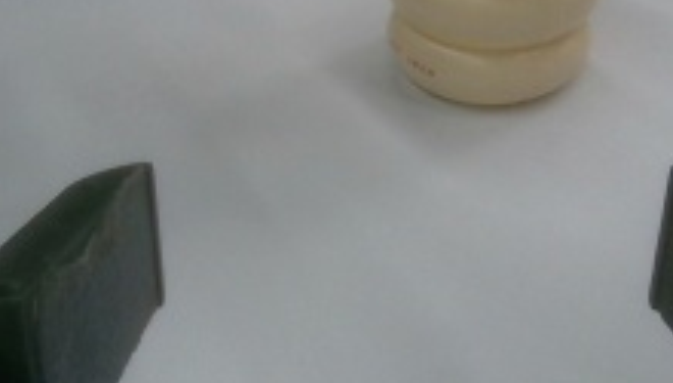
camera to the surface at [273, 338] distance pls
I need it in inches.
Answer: I'd estimate 10 in.
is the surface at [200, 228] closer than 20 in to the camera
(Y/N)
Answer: Y
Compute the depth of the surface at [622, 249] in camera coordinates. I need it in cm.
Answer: Close to 26 cm.
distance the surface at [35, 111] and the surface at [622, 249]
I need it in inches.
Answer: approx 11 in
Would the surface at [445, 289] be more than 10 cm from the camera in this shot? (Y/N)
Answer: Y
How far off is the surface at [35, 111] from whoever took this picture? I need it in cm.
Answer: Estimated at 35 cm.
